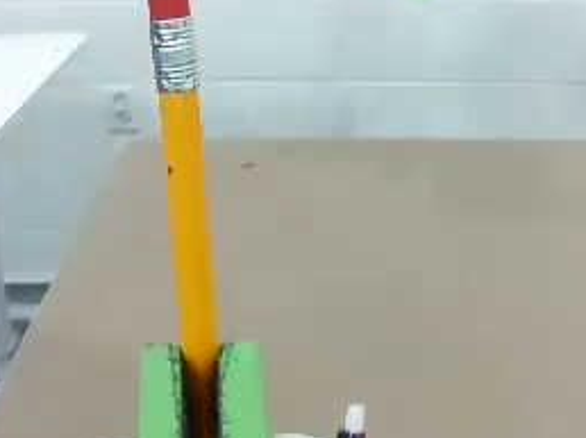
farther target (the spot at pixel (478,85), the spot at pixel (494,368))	The spot at pixel (478,85).
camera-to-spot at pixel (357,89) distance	5.8 ft.
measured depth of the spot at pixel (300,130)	5.9 ft.
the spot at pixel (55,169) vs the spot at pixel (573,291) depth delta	4.2 ft.
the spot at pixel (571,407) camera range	1.6 ft.
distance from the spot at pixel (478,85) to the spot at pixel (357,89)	0.9 ft.
